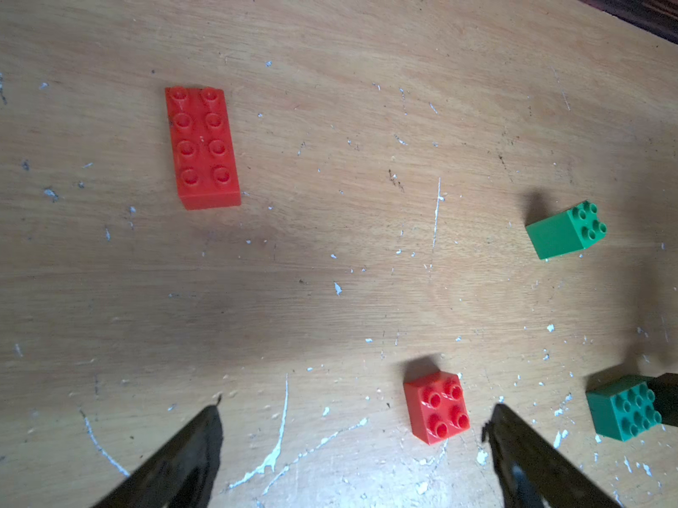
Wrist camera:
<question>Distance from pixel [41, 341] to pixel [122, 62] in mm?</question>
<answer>Around 158 mm.</answer>
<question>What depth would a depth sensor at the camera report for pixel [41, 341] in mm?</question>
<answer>Estimated at 145 mm.</answer>
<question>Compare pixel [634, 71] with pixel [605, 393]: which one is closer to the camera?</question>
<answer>Pixel [605, 393] is in front.</answer>
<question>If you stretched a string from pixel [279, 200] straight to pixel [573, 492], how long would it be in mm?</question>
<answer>That's roughly 183 mm.</answer>
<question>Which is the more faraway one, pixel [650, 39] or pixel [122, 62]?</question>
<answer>Pixel [650, 39].</answer>
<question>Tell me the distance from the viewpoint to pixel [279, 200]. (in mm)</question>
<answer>I'd estimate 195 mm.</answer>
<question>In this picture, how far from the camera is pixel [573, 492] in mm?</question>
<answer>Around 61 mm.</answer>
